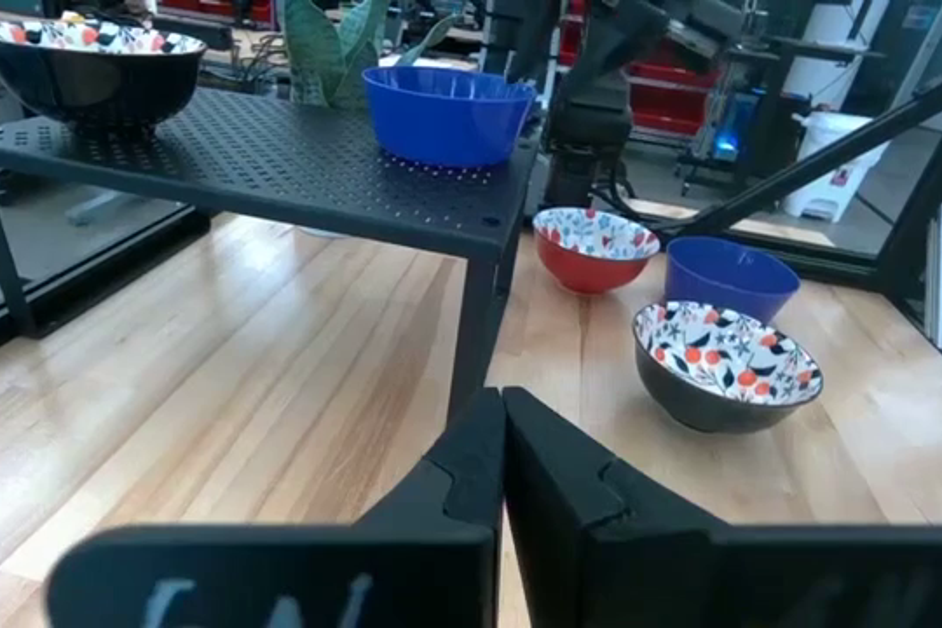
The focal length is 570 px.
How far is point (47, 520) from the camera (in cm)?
26.9
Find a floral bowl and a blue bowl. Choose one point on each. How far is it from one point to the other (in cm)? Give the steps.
Floral bowl: at (102, 75), depth ≈ 30.1 cm
Blue bowl: at (445, 112), depth ≈ 34.4 cm
Gap across the image ≈ 18.5 cm
Depth gap = 34.4 - 30.1 = 4.3 cm
Total distance = √(gap across the image² + depth gap²) = √(18.5² + 4.3²) = 19.0 cm
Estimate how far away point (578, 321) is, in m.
0.491
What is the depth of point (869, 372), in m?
0.476
